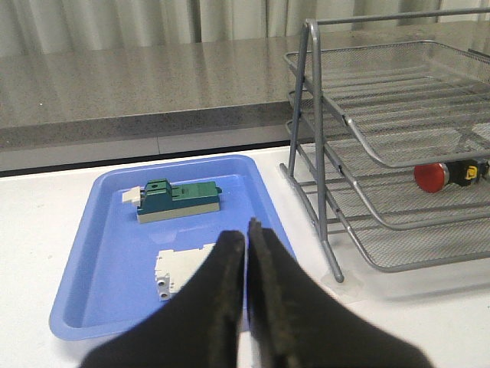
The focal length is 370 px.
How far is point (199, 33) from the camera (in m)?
1.220
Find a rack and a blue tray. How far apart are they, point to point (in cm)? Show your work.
Rack: pixel (383, 109), depth: about 52.4 cm
Blue tray: pixel (106, 294), depth: about 43.3 cm
Offset in the image plane: about 41.8 cm
Depth offset = 52.4 - 43.3 = 9.1 cm
Distance = sqrt(offset in the image plane^2 + depth offset^2) = sqrt(41.8^2 + 9.1^2) = 42.8 cm
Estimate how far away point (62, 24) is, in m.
1.170
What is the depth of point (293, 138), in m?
0.584
